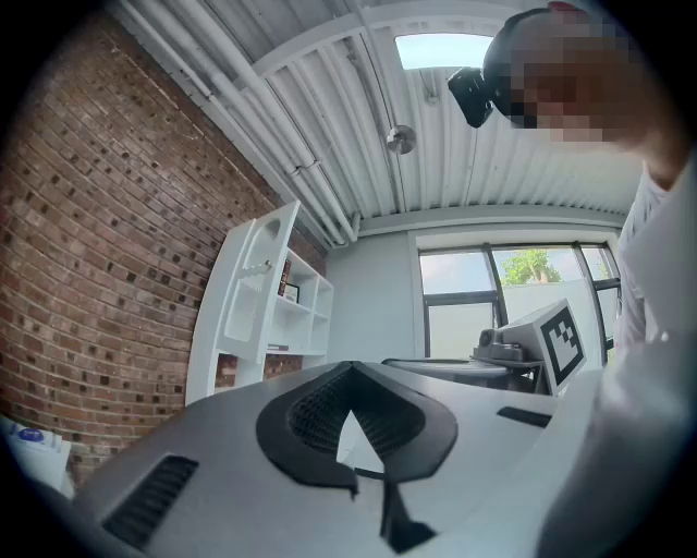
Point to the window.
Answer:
(512, 301)

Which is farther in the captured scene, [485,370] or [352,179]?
[352,179]

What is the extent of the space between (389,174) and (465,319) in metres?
1.744

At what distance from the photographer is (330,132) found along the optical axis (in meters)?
1.109

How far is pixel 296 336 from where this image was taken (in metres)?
1.181

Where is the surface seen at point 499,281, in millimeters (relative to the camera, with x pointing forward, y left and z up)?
(1486, -1715, -25)

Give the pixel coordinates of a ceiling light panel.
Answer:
(442, 49)

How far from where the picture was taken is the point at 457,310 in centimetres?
162.5

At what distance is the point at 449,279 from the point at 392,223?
0.947 meters

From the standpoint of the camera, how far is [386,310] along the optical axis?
161.4 cm

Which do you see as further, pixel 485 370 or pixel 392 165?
pixel 392 165

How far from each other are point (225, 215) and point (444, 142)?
1799 millimetres

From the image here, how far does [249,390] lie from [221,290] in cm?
78.7

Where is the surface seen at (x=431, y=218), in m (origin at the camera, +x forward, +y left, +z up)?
(1.703, -0.952, 0.701)

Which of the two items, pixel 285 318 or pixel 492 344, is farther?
pixel 285 318

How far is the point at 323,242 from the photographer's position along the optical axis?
2.019 m

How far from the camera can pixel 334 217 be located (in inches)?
68.16

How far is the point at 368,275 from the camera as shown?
5.994 feet

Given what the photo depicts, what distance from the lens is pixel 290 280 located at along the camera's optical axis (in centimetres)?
134.4
